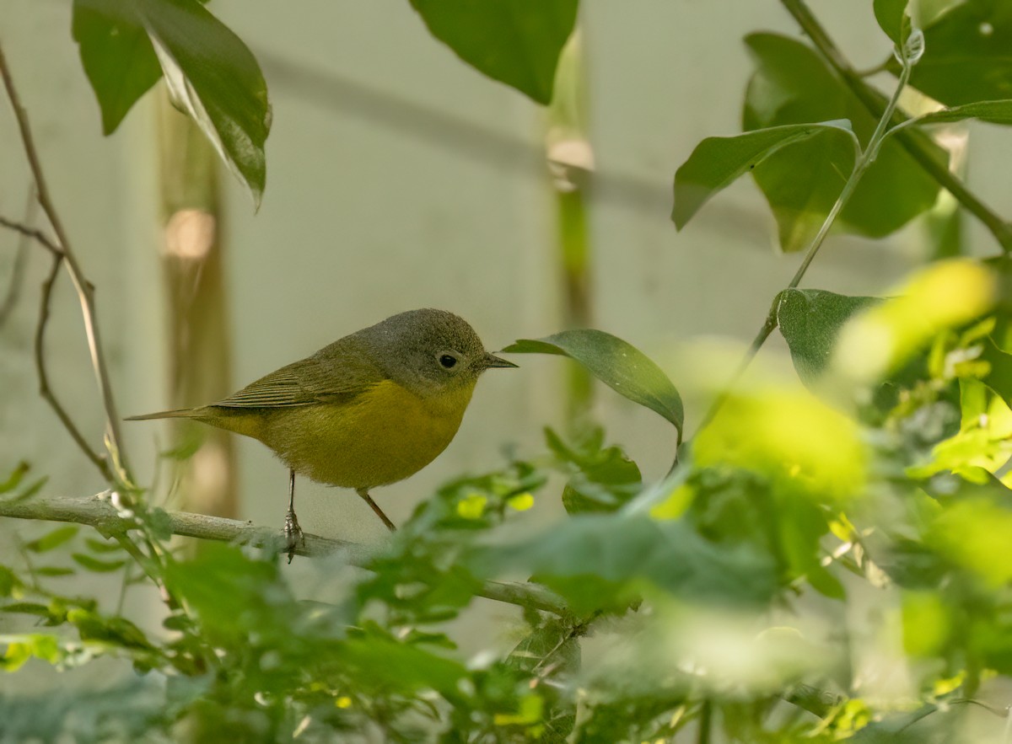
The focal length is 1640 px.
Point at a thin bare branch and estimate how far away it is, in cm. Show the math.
Location: (45, 373)
Edge pixels: (52, 256), (107, 480)
Span in pixels = √((107 - 52)² + (480 - 256)²) = 231 px
Actual span ≈ 6.4 cm
Distance = focal length · actual span / span in pixels = 1640 · 6.4 / 231 = 45.4 cm
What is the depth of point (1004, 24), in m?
0.385
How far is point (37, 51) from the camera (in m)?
0.713
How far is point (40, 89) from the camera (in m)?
0.713
